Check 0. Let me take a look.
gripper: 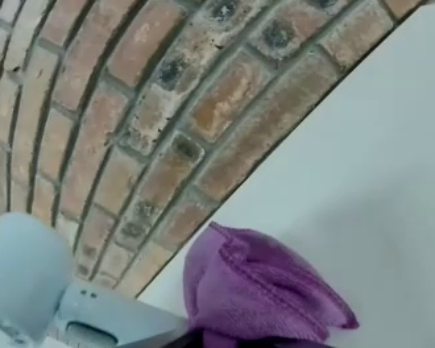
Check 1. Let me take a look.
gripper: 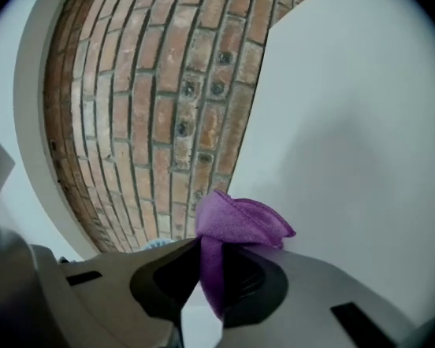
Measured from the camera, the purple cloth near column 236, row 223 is 0.084 meters away.
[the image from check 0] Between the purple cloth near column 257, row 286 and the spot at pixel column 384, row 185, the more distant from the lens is the spot at pixel column 384, row 185.
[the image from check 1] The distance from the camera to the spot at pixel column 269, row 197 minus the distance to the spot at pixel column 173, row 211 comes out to -0.196 meters.
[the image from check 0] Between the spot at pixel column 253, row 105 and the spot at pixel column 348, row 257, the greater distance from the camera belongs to the spot at pixel column 253, row 105.
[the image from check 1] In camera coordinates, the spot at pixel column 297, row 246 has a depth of 0.128 meters.
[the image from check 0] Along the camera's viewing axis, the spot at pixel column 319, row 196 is 0.156 meters out.
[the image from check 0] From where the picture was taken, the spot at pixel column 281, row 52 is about 0.222 meters away.
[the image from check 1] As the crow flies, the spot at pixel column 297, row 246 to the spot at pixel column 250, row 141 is 0.228 meters.
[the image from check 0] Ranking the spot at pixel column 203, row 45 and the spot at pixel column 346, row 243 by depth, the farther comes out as the spot at pixel column 203, row 45.
